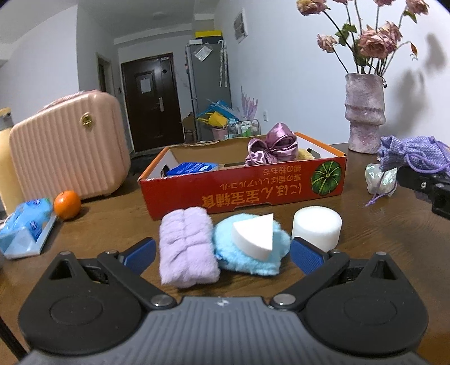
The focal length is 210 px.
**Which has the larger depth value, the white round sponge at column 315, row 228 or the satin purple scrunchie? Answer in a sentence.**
The satin purple scrunchie is further away.

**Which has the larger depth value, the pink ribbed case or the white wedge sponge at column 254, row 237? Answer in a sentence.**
The pink ribbed case is further away.

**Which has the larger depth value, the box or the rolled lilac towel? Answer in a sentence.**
The box is further away.

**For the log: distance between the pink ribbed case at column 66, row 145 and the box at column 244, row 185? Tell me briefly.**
Straight line: 0.376 m.

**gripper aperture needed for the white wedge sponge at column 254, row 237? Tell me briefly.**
Somewhere near 0.034 m.

